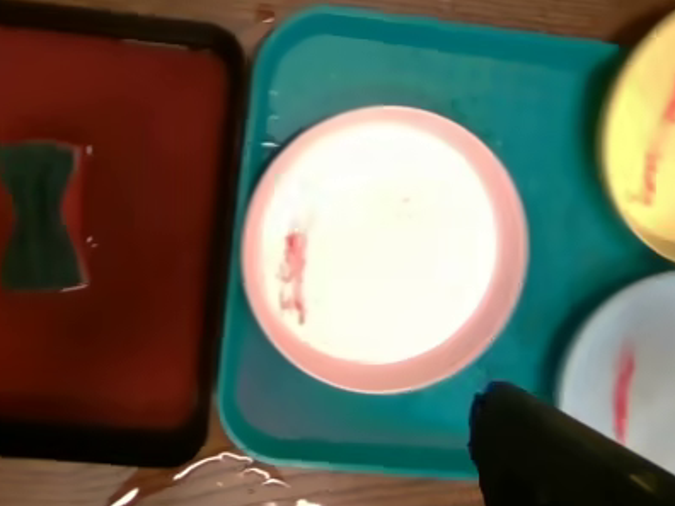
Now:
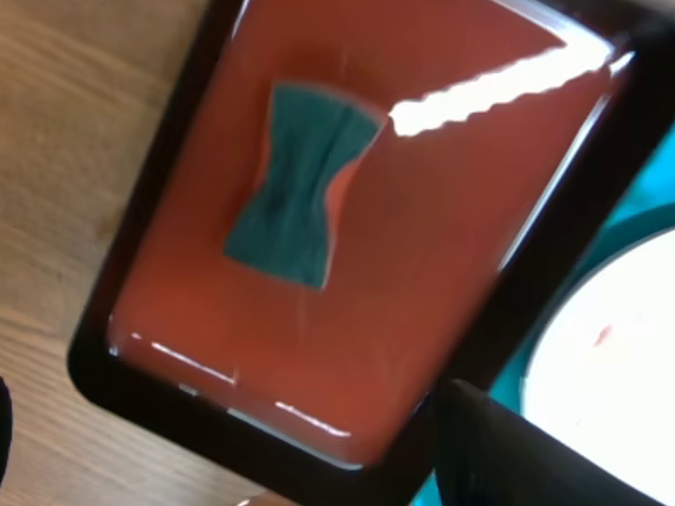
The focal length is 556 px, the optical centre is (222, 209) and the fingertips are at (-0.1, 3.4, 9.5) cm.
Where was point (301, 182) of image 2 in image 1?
[32, 213]
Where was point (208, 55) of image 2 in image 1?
out of view
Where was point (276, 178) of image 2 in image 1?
[19, 215]
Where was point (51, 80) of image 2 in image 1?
out of view
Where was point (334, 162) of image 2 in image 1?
[54, 190]
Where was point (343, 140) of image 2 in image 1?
[54, 173]
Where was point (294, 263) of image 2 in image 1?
[52, 275]
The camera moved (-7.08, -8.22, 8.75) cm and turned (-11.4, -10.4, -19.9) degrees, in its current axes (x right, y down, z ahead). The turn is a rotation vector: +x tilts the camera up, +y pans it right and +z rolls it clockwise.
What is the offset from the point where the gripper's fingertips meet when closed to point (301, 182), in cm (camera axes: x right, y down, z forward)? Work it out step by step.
Match in image 1: (32, 213)
Lens distortion: small
Without the rotation = (32, 213) rotated by (11.4, 10.4, 19.9) degrees = (163, 58)
Disparity in x = 163 - 301 = -138 px
Pixels from centre = 163 - 222 = -59 px
Depth = (focal length * move right - pixels from centre * move ahead) / disparity = (556 * (-7.08) - (-59) * 8.75) / (-138) = (-3936.48 - (-516.25)) / (-138) = -3420.23 / (-138) = 24.8 cm
Right of the camera = (x - centre x) * depth / focal length = (301 - 222) * 24.8 / 556 = 3.5 cm
Down from the camera = (y - centre y) * depth / focal length = (182 - 209) * 24.8 / 556 = -1.2 cm
From the fingertips = (right, down, depth) - fingertips = (3.5, -1.2, 24.8) - (-0.1, 3.4, 9.5) = (3.6, -4.6, 15.3) cm
Between the fingers? no
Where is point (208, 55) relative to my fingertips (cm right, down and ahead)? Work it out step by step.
Match in image 1: out of view, so can't triangulate
Depth by eye: about 26.1 cm
Right of the camera = (x - centre x) * depth / focal length = (208 - 222) * 26.1 / 556 = -0.7 cm
Down from the camera = (y - centre y) * depth / focal length = (55 - 209) * 26.1 / 556 = -7.2 cm
From the fingertips = (right, down, depth) - fingertips = (-0.7, -7.2, 26.1) - (-0.1, 3.4, 9.5) = (-0.6, -10.6, 16.6) cm
Between the fingers? no
